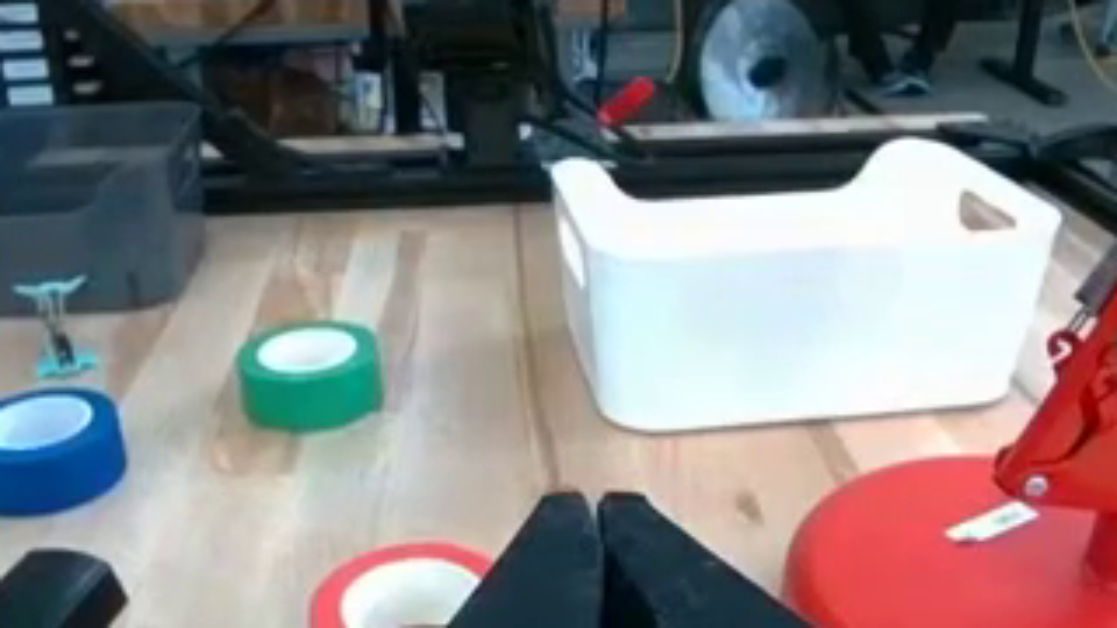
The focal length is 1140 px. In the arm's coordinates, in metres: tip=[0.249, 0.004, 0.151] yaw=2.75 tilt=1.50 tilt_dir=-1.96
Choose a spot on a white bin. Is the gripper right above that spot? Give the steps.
White bin: pixel (797, 305)
Going straight down, the gripper lands: below the image
Error right in the image ~ 0.096 m
Error up in the image ~ 0.324 m
Image right, in the arm's axes = (cos(yaw), sin(yaw)) = (cos(2.75), sin(2.75)) = (-0.924, 0.382)
Image up, in the arm's axes = (-sin(yaw), cos(yaw)) = (-0.382, -0.924)
Move = error right * image right + error up * image up = 0.096 * (-0.924, 0.382) + 0.324 * (-0.382, -0.924) = (-0.212, -0.263) m
New position = tip + move = (0.249, 0.004) + (-0.212, -0.263) = (0.037, -0.259) m
Distance to move = sqrt((-0.212)**2 + (-0.263)**2) = 0.338 m
Lined up (within 0.02 m)? 0.338 >= 0.02, so no
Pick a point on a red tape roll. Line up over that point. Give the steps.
Red tape roll: pixel (392, 594)
Going straight down, the gripper lands: below the image
Error right in the image ~ -0.056 m
Error up in the image ~ 0.201 m
Image right, in the arm's axes = (cos(yaw), sin(yaw)) = (cos(2.75), sin(2.75)) = (-0.924, 0.382)
Image up, in the arm's axes = (-sin(yaw), cos(yaw)) = (-0.382, -0.924)
Move = error right * image right + error up * image up = -0.056 * (-0.924, 0.382) + 0.201 * (-0.382, -0.924) = (-0.025, -0.207) m
New position = tip + move = (0.249, 0.004) + (-0.025, -0.207) = (0.224, -0.203) m
Distance to move = sqrt((-0.025)**2 + (-0.207)**2) = 0.209 m
Already lined up (within 0.02 m)? 0.209 >= 0.02, so no
